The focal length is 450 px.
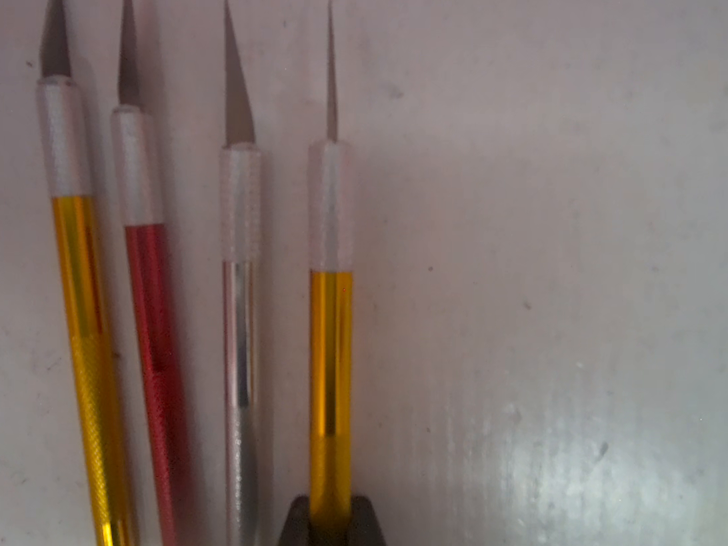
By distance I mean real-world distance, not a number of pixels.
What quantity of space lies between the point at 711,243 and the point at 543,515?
0.06 metres

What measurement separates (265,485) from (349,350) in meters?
0.04

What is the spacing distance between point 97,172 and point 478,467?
0.317 ft

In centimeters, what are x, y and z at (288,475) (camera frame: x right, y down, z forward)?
(-1.7, 4.1, 9.5)

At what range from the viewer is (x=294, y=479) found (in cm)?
9.6

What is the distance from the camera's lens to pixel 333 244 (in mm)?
83

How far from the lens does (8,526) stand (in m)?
0.10

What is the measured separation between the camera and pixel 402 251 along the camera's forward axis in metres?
0.09

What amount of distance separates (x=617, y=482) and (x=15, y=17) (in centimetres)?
14.8

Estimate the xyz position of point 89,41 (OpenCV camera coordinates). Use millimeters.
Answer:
(-54, -43, 83)

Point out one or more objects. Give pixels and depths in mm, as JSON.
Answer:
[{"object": "bare-bladed gold knife", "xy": [331, 349], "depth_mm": 83}]

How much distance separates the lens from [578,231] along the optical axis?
0.09 m

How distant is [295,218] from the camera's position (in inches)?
3.42

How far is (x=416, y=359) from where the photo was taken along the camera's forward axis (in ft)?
0.30

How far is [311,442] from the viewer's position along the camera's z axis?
87mm
